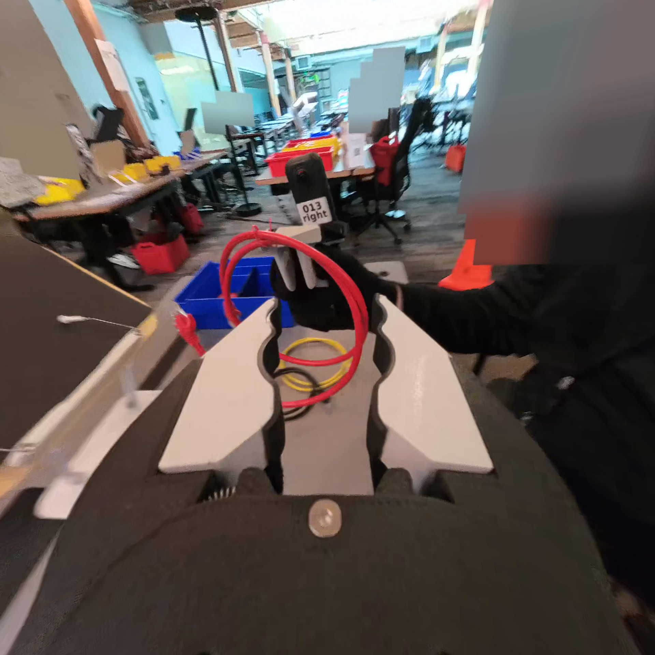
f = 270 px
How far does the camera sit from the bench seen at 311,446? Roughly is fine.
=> 18 inches.
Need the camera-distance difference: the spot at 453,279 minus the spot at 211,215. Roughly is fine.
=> Just about -86 inches.
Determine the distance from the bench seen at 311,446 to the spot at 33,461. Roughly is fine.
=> That's roughly 13 inches.
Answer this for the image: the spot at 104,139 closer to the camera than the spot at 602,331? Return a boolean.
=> False
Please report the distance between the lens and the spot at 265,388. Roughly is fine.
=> Roughly 3 inches from the viewpoint.
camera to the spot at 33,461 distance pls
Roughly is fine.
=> 12 inches.
